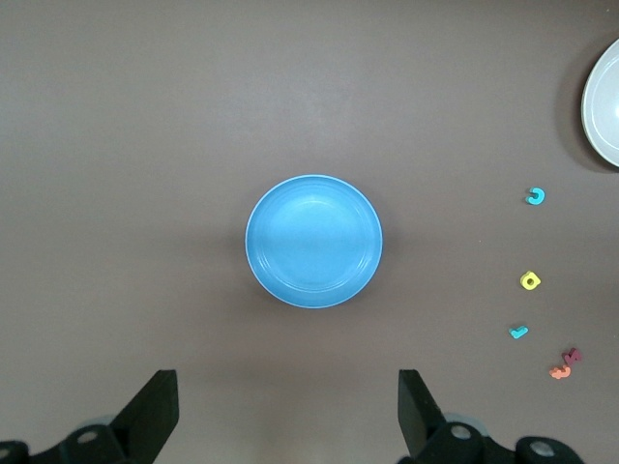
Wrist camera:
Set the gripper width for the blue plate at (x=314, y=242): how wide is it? 19.9cm
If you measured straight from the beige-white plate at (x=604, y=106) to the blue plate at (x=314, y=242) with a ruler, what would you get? 45.9cm
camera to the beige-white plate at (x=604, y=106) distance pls 53.2cm
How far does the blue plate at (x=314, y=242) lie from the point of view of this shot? 56.3cm
